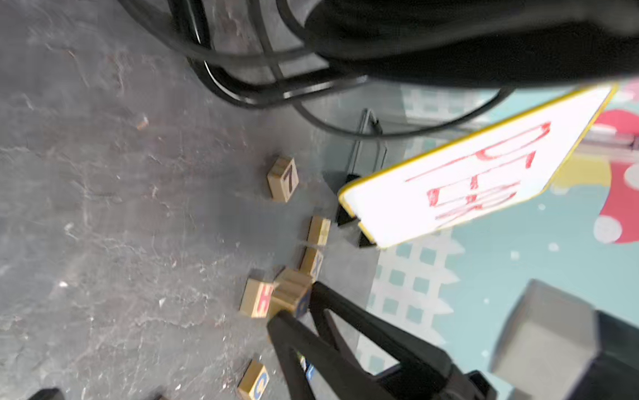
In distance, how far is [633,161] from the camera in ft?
2.69

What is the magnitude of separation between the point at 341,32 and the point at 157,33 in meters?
0.10

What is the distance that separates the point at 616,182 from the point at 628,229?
84mm

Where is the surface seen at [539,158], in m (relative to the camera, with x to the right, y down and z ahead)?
(0.269, -0.048, 0.542)

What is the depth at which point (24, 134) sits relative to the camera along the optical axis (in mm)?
137

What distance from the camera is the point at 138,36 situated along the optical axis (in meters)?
0.18

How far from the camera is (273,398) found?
0.44 m

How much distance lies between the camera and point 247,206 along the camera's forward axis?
0.32 metres

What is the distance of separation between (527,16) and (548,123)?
337mm

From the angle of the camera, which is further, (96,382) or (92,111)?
(96,382)

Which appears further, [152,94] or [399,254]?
[399,254]

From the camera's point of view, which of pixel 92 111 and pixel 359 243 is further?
pixel 359 243

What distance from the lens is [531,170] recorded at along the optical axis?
0.58 m

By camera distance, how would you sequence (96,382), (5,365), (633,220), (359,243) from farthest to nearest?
(633,220), (359,243), (96,382), (5,365)

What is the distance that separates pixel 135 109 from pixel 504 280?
2.626 feet

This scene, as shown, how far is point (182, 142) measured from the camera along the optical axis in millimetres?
228

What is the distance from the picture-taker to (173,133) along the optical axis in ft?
0.72

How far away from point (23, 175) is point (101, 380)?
12.4cm

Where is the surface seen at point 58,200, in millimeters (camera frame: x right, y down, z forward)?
(-123, 0, 156)

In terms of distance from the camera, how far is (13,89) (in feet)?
0.43

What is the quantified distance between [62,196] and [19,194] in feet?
0.07

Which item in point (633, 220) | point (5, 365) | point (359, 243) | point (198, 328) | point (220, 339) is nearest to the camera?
point (5, 365)

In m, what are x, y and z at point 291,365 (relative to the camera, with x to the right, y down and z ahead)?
(-0.017, 0.082, 0.200)
